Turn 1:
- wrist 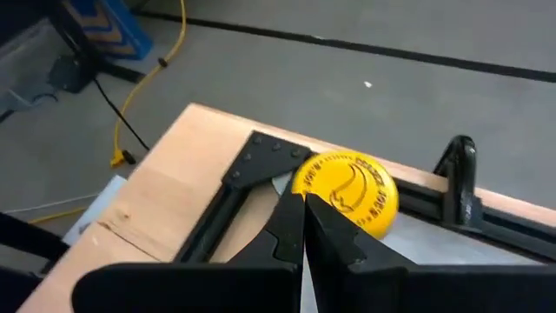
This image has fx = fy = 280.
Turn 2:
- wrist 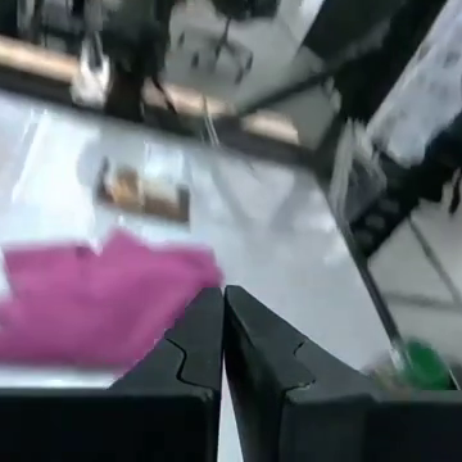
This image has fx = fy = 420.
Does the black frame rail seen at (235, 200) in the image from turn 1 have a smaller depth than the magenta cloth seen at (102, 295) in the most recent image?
yes
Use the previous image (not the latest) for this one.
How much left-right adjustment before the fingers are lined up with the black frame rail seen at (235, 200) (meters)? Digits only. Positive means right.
-0.05
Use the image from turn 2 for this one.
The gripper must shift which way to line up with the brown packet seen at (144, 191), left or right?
left
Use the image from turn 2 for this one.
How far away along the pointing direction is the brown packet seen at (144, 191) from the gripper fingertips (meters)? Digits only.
0.44
